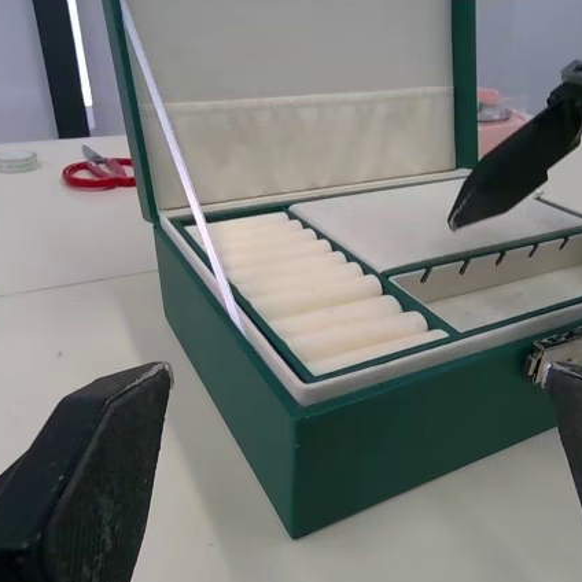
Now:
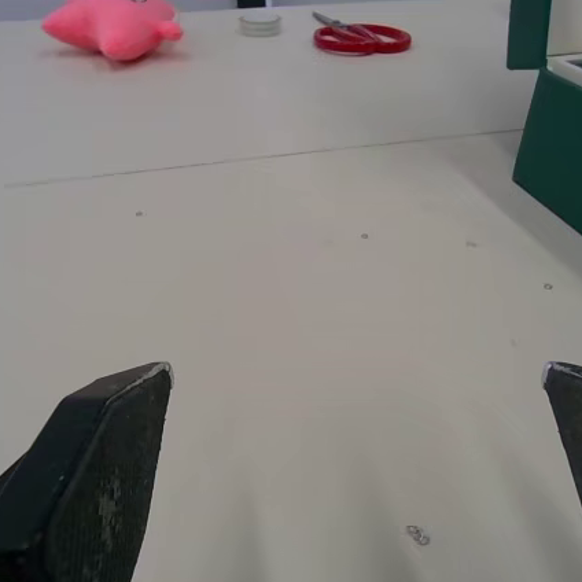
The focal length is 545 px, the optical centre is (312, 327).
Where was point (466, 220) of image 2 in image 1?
[88, 364]
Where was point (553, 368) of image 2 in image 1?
on the gripper
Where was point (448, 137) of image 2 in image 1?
[127, 275]
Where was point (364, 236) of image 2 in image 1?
out of view
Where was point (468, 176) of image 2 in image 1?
[122, 316]
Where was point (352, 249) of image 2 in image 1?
out of view
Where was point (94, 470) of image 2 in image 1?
on the gripper
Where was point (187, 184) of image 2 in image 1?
out of view
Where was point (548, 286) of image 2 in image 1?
hidden
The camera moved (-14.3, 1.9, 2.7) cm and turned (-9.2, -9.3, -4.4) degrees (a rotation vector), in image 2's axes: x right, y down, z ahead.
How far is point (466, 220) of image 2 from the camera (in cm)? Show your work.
In image 1: (88, 364)
Lens distortion: small
Corrected for the turn = (88, 364) rotated by (9.2, 9.3, 4.4) degrees = (186, 263)
Shift in x = 186 - 466 = -280 px
Pixels from centre = 186 - 312 = -126 px
Depth = (focal length × move right - pixels from centre × move ahead) / shift = (545 × (-14.3) - (-126) × 2.7) / (-280) = (-7793.5 - (-340.2)) / (-280) = -7453.3 / (-280) = 26.6 cm
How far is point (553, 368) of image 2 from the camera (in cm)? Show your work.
In image 1: it moves with the camera, so can't triangulate
Estimated depth ≈ 9.5 cm
